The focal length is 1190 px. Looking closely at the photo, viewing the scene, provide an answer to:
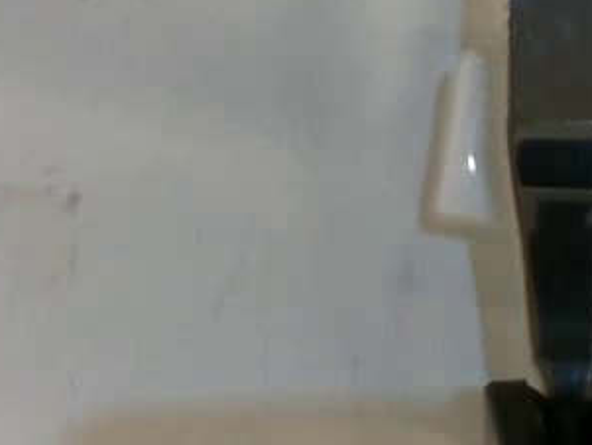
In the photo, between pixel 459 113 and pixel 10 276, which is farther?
pixel 10 276

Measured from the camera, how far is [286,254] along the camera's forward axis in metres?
0.23

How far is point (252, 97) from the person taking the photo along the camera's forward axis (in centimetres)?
23.3

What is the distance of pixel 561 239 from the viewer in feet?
0.55

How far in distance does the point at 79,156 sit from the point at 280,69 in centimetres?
4.4

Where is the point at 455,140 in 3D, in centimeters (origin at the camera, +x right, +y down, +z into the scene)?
(2.8, -1.5, 21.0)

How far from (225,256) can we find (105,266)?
24 mm

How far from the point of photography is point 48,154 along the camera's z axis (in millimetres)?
240

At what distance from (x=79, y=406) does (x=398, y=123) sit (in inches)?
3.27

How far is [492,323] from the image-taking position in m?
0.22

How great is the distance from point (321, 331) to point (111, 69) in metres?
0.07

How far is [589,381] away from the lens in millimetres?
173

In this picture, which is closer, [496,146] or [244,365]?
[496,146]

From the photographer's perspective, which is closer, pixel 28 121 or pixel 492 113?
pixel 492 113

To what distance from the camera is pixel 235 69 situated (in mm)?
234

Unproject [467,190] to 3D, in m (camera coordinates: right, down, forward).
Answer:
(0.030, -0.006, 0.211)

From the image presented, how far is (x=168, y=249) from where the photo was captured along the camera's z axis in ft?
0.77

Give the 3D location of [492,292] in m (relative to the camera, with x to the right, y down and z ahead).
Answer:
(0.037, 0.013, 0.221)

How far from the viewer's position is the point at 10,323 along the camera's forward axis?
238 millimetres
